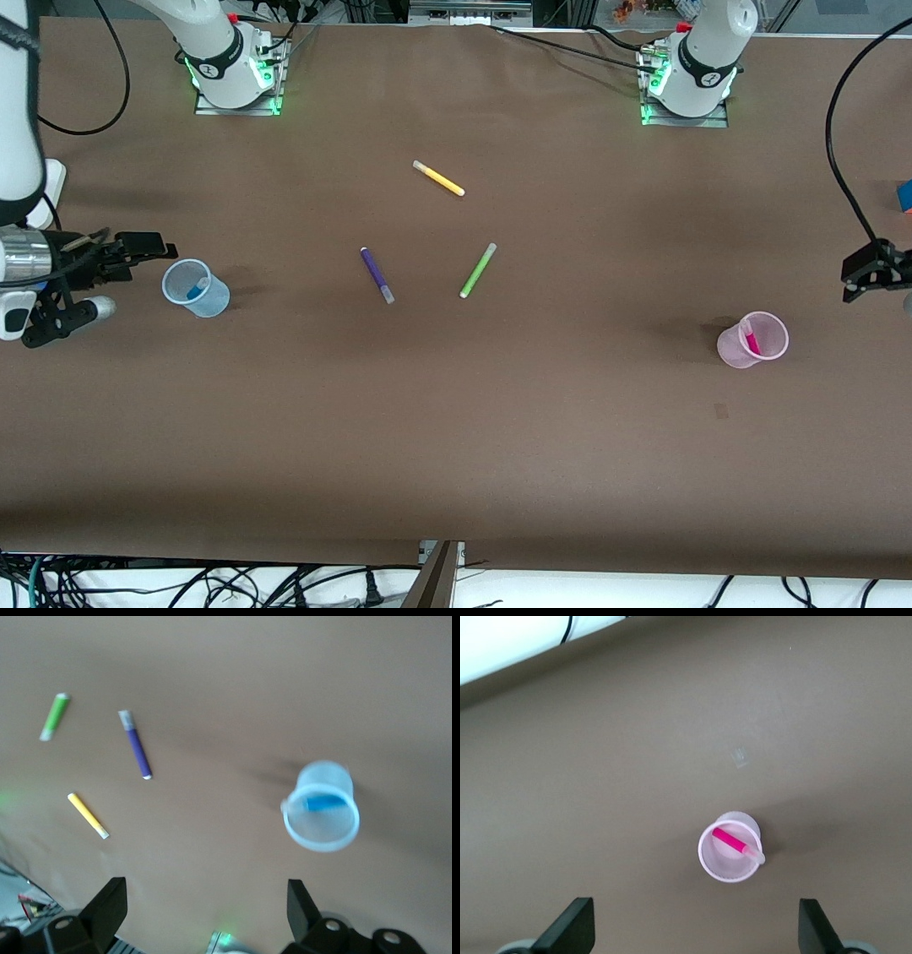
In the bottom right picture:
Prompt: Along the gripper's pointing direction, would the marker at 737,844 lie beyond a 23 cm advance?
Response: Yes

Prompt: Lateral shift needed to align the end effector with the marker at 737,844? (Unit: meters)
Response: Right: 0.035 m

